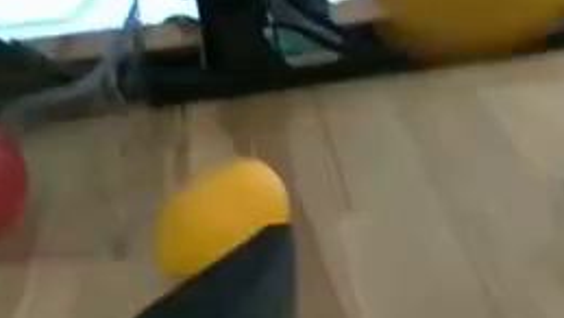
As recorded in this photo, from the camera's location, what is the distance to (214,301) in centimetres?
7.9

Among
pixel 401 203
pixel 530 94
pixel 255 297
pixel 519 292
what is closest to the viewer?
pixel 255 297

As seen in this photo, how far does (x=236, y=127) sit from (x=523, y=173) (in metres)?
0.214

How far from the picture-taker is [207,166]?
498 mm

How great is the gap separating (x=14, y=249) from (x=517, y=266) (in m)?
0.291

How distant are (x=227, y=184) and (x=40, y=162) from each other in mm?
205

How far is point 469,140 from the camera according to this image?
0.482 m

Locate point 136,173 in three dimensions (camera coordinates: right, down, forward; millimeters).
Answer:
(-96, 9, 502)

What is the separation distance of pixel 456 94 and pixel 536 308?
0.759 feet

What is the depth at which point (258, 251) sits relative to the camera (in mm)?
94

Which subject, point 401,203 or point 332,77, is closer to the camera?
point 401,203

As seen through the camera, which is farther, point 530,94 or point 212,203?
point 530,94

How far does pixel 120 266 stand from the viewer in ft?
1.377

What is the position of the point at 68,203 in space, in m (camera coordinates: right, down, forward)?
(-0.134, 0.028, 0.480)

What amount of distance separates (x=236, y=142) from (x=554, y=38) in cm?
28.7

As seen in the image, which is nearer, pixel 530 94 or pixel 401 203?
pixel 401 203

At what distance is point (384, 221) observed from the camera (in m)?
0.421

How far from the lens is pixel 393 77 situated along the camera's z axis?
1.893 ft

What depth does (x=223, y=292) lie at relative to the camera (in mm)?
81

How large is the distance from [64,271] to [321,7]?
0.318 metres

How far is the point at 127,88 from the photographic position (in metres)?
0.590

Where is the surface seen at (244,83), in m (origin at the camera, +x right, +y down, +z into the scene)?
(-0.027, -0.060, 0.577)

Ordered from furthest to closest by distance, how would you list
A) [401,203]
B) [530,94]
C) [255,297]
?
[530,94], [401,203], [255,297]
